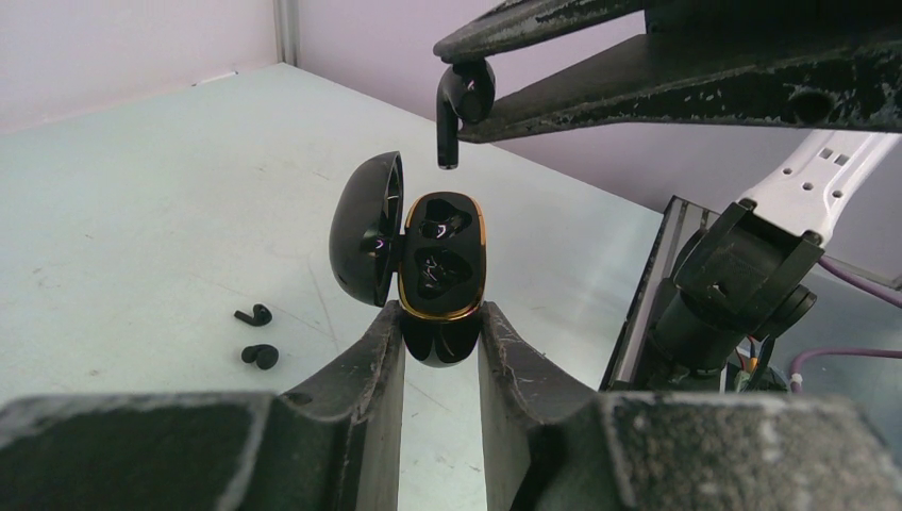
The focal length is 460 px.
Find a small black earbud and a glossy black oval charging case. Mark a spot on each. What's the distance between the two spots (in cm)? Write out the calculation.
Small black earbud: pixel (465, 98), depth ~ 11.4 cm
Glossy black oval charging case: pixel (433, 254), depth ~ 12.3 cm
Offset across the image ~ 4.0 cm
Depth offset = 12.3 - 11.4 = 0.9 cm
Total distance = sqrt(offset across the image**2 + depth offset**2) = sqrt(4.0**2 + 0.9**2) = 4.1 cm
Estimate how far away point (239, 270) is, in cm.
42.3
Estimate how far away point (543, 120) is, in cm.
11.4
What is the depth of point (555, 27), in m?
0.101
